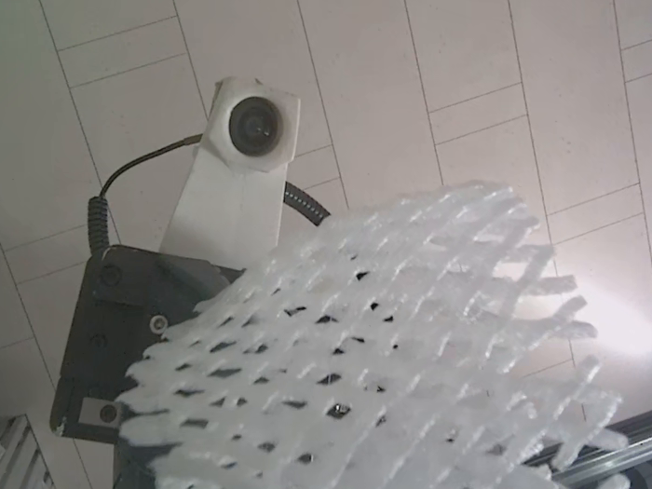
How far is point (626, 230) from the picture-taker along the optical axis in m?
0.790

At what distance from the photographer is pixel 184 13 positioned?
63.0cm

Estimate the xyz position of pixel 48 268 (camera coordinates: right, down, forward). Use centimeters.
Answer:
(-30.4, 2.3, 67.1)

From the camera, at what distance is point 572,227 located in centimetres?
77.6

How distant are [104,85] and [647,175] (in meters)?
0.644

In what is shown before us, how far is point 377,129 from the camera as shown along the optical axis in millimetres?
705

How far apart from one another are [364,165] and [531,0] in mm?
255

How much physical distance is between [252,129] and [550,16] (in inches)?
21.56

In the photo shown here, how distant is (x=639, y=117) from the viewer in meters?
0.754

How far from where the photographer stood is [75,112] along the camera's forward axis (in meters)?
0.634

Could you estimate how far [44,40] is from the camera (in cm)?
60.9

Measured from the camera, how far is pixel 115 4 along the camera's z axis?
0.614m

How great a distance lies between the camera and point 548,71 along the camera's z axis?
71.9 centimetres

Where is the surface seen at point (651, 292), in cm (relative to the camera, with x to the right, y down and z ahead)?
(41.0, 5.5, 81.9)

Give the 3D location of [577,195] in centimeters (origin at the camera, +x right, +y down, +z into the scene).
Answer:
(30.1, -5.7, 76.7)
